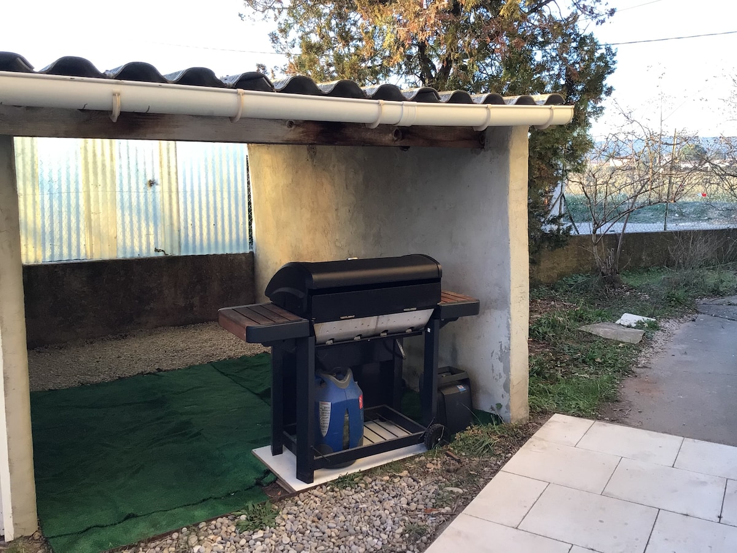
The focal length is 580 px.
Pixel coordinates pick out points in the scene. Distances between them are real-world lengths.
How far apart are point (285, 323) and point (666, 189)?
7695mm

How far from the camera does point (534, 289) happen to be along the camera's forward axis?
9094 millimetres

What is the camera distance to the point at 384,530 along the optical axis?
3.15 metres

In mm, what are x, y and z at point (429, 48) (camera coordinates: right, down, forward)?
(758, -2822, 7238)

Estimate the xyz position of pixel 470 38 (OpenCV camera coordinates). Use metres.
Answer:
(1.19, -2.78, 6.82)

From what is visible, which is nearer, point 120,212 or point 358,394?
point 358,394

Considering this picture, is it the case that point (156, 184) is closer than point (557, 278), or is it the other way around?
point (156, 184)

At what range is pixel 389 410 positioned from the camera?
4434 millimetres

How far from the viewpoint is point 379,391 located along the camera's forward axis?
453 cm

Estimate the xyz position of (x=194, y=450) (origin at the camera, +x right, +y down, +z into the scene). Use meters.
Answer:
(-1.23, 1.23, 4.13)

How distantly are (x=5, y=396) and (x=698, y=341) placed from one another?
6784 millimetres

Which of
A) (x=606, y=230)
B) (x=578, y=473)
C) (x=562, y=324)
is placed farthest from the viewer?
(x=606, y=230)

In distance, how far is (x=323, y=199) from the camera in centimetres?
620

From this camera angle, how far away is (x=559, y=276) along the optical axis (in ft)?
31.7

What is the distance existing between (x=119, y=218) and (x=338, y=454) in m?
5.00

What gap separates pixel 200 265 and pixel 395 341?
4.30 m

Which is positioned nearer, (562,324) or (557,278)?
(562,324)

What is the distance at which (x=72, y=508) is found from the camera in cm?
332

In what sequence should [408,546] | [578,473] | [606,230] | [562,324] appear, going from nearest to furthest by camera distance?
[408,546]
[578,473]
[562,324]
[606,230]

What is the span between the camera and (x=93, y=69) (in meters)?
2.52

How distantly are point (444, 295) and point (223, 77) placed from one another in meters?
2.19

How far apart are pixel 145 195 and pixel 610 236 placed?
24.6ft

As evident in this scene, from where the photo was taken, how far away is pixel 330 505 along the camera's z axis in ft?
11.1
